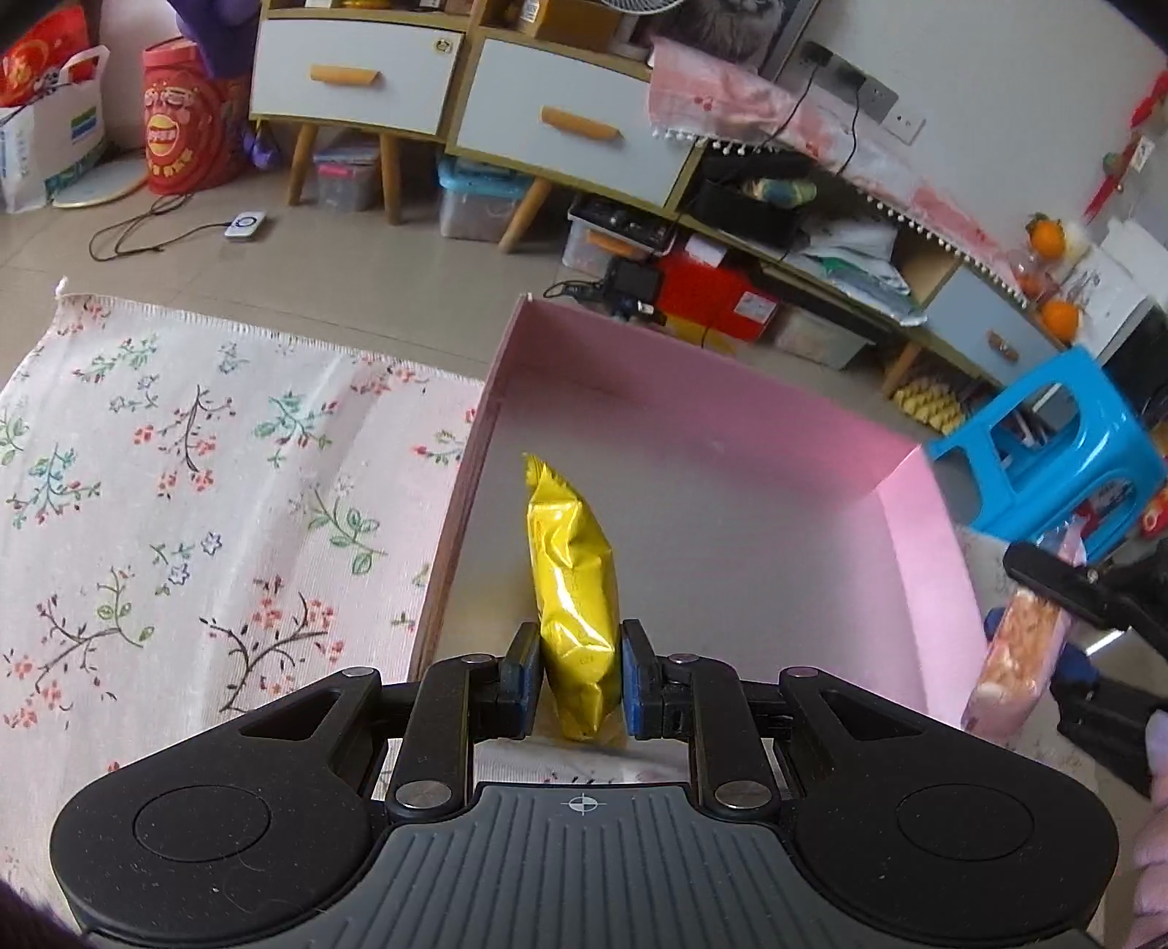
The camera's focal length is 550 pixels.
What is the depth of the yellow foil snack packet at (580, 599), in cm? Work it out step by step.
True size ~ 2.0 cm
Edges: (537, 604), (617, 595)
Size in pixels = sqrt((617 - 537)**2 + (604 - 595)**2) = 81 px
Depth = focal length * true size / size in pixels = 550 * 2.0 / 81 = 13.6 cm
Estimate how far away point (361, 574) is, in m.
0.188
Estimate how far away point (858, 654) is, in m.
0.236
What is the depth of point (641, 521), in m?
0.238
